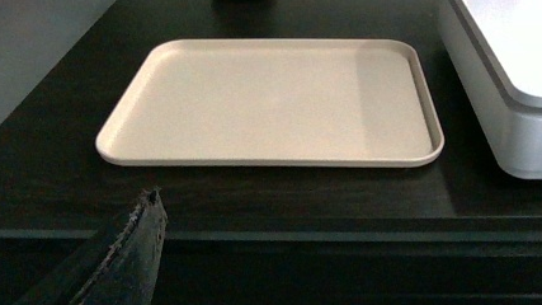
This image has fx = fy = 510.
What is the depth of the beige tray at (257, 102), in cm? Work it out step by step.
Real span: about 29.9 cm
Edge pixels: (119, 102), (430, 102)
Span in pixels = 430 - 119 = 311 px
Depth = focal length * real span / span in pixels = 510 * 29.9 / 311 = 49.0 cm
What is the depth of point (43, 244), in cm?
40.3
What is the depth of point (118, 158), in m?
0.423
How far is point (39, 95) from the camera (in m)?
0.523
